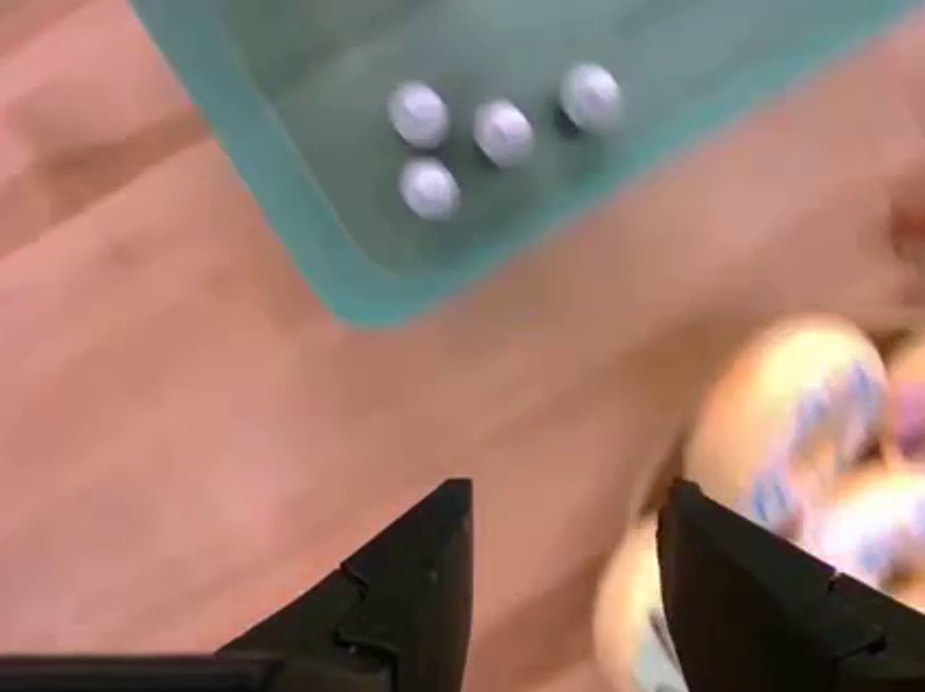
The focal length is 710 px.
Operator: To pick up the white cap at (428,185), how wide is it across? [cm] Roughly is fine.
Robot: 2 centimeters
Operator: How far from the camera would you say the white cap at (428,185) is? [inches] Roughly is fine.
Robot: 9 inches
